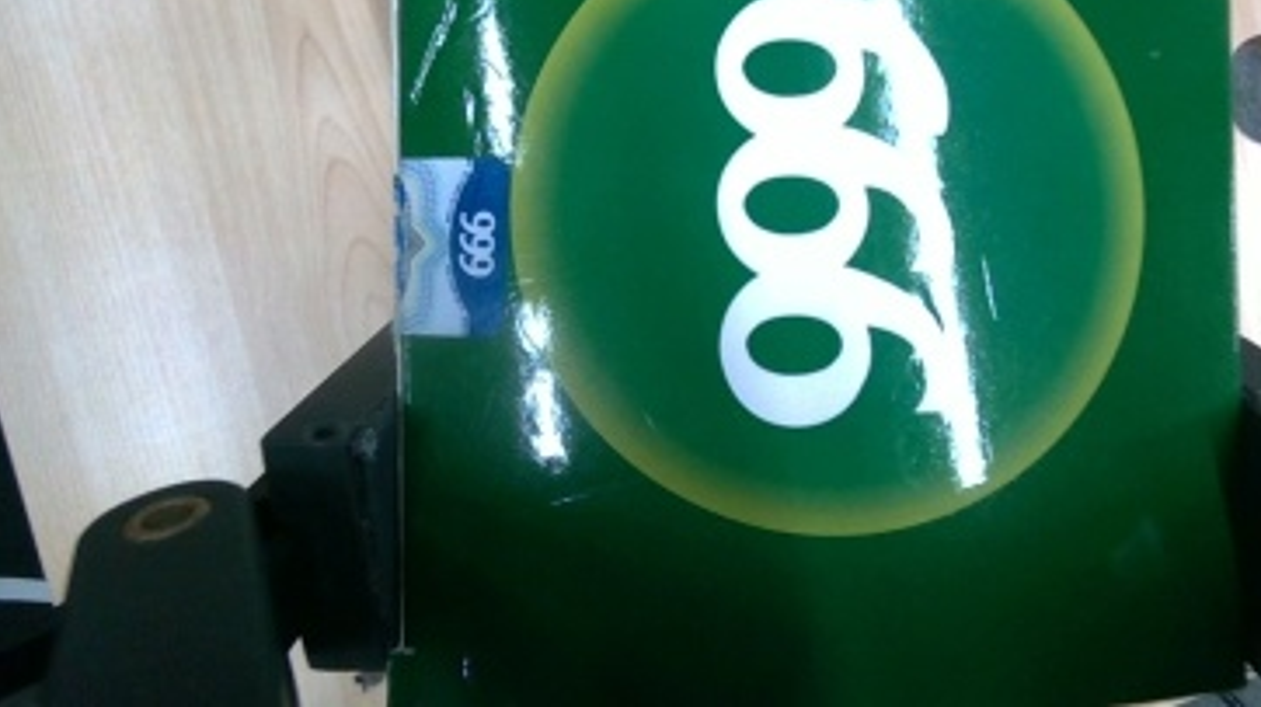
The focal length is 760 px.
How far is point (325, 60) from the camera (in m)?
0.270
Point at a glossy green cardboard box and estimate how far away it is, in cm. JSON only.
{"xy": [816, 280], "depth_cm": 5.8}
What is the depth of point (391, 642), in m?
0.061
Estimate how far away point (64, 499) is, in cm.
25.8
